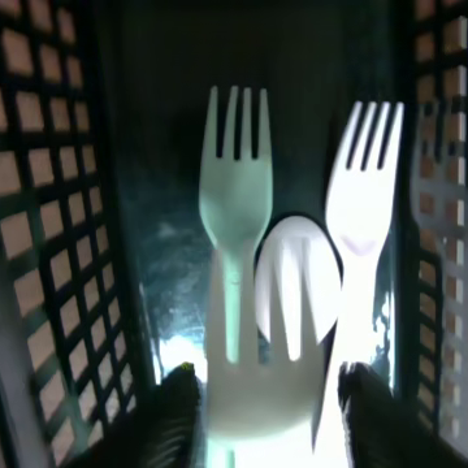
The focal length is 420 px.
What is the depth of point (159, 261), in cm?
15.2
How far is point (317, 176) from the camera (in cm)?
15.4
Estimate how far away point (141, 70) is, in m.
0.138
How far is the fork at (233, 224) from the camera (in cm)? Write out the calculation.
Actual size ≈ 2.1 cm
Opposite edges: (203, 224), (267, 224)
Size in pixels = 267 − 203 = 64 px
Distance from the camera = focal length × actual size ÷ size in pixels = 420 × 2.1 ÷ 64 = 13.8 cm
